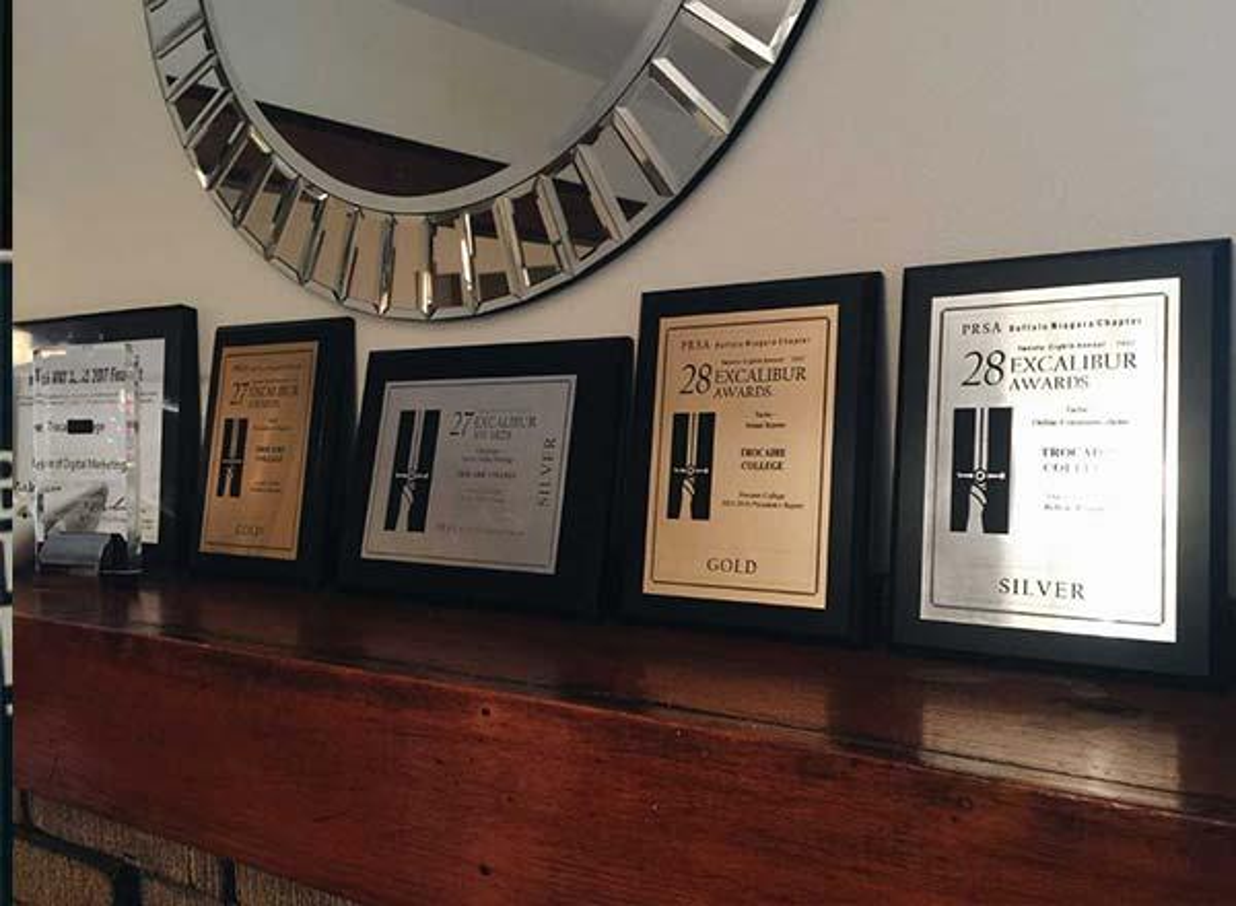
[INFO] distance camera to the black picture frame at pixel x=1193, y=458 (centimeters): 135
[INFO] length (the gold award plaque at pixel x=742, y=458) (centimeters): 24
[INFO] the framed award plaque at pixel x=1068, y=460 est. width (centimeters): 24
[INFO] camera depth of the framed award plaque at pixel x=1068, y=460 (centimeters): 140
